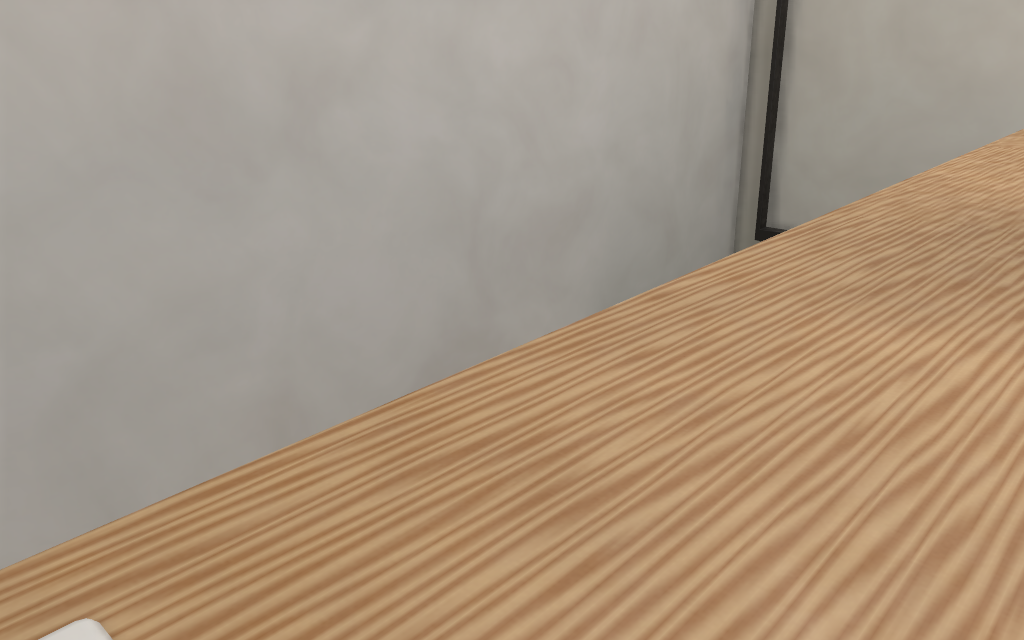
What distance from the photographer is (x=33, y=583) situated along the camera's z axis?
15.22 inches

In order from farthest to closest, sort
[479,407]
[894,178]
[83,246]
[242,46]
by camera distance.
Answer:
[894,178]
[242,46]
[83,246]
[479,407]

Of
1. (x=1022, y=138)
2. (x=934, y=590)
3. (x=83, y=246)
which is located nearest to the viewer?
(x=934, y=590)

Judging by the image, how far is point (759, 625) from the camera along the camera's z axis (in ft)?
1.14

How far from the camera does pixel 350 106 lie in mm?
1717

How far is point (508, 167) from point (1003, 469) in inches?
70.24

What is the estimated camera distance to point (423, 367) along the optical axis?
207.2 centimetres

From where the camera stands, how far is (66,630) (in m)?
0.35

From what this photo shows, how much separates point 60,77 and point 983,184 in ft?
5.33

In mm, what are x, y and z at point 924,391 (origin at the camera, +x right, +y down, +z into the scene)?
(314, 54, 573)

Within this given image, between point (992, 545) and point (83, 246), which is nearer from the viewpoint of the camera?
point (992, 545)

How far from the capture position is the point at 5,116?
1239 millimetres

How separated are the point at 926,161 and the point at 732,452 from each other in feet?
8.73

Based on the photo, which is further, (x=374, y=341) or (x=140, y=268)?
(x=374, y=341)

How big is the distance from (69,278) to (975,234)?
4.827 feet

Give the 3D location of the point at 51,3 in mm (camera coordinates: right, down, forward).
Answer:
(-766, -527, 1251)

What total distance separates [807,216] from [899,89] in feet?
1.87

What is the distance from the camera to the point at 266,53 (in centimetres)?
154.3

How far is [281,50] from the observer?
156.5 cm

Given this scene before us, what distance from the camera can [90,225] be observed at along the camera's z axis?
53.97 inches

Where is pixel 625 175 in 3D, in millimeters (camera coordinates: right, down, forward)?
(389, -495, 2577)

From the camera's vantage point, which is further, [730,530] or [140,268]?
[140,268]

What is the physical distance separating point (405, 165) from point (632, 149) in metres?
1.00
